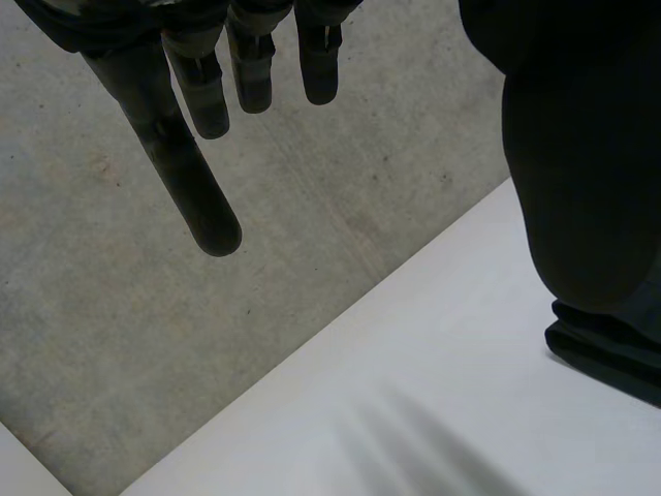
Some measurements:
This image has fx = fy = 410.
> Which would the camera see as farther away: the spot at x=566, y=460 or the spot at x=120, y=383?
The spot at x=120, y=383
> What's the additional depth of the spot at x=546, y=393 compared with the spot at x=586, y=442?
About 0.046 m
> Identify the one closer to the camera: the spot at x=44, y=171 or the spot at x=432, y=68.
The spot at x=44, y=171
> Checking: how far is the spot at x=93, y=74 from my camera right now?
About 0.594 m
